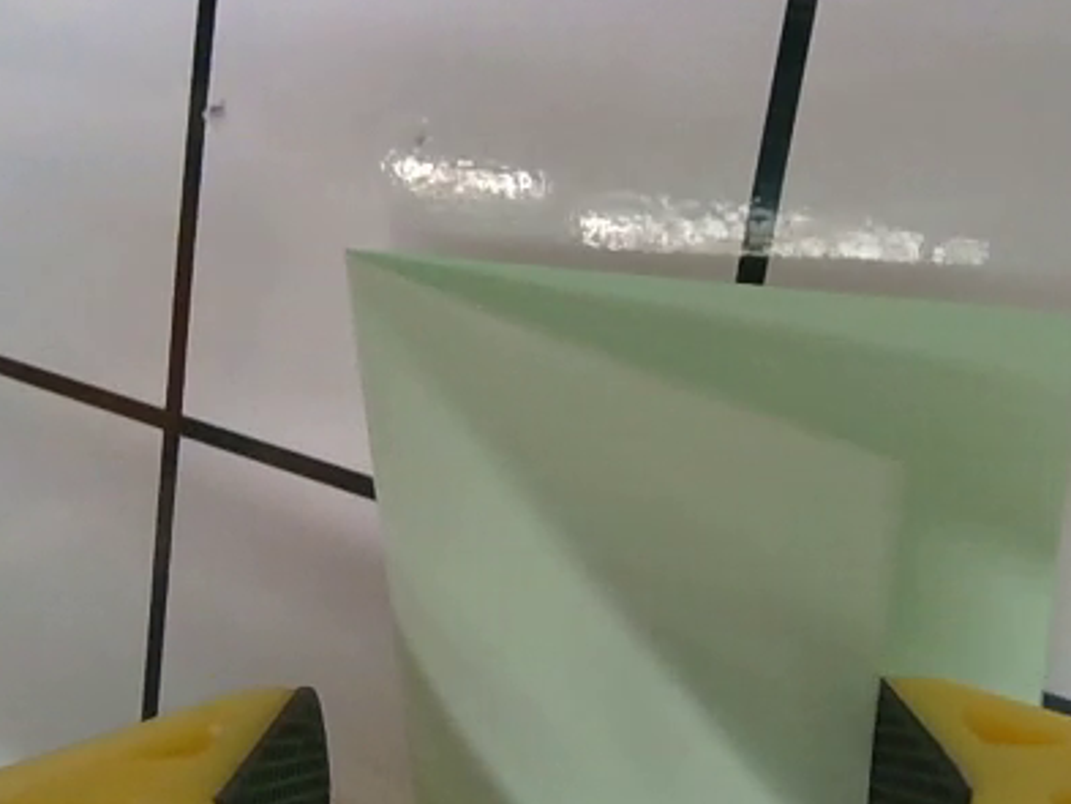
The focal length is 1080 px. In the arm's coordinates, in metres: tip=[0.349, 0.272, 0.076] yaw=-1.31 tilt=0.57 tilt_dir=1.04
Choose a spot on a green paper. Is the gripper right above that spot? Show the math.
Green paper: at (682, 508)
Spot straight below the gripper: (773, 552)
Error right in the image ≈ -0.013 m
Error up in the image ≈ 0.006 m
Image right, in the arm's axes = (cos(yaw), sin(yaw)) = (cos(-1.31), sin(-1.31)) = (0.258, -0.966)
Image up, in the arm's axes = (-sin(yaw), cos(yaw)) = (0.966, 0.258)
Move = error right × image right + error up × image up = -0.013 × (0.258, -0.966) + 0.006 × (0.966, 0.258) = (0.002, 0.014) m
Target = tip + move = (0.349, 0.272) + (0.002, 0.014) = (0.351, 0.286) m
Length of the move = √(0.002² + 0.014²) = 0.014 m
Lined up (within 0.02 m)? 0.014 < 0.02, so yes
